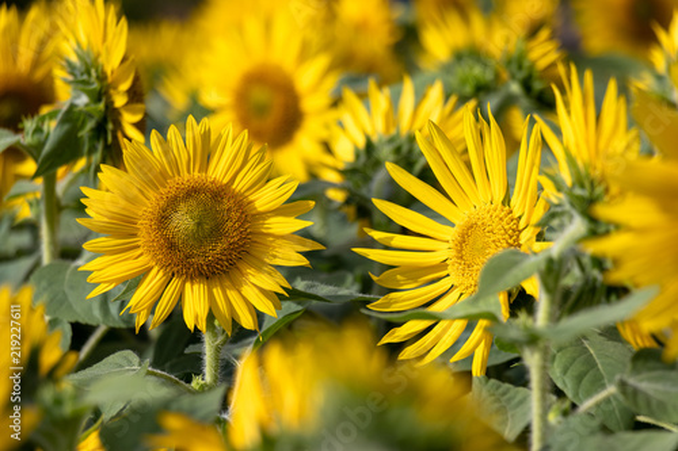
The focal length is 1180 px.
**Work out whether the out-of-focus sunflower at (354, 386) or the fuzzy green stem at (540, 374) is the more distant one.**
The fuzzy green stem is more distant.

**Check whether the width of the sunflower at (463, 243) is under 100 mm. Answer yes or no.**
no

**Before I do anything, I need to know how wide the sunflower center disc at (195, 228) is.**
Maybe 67 mm.

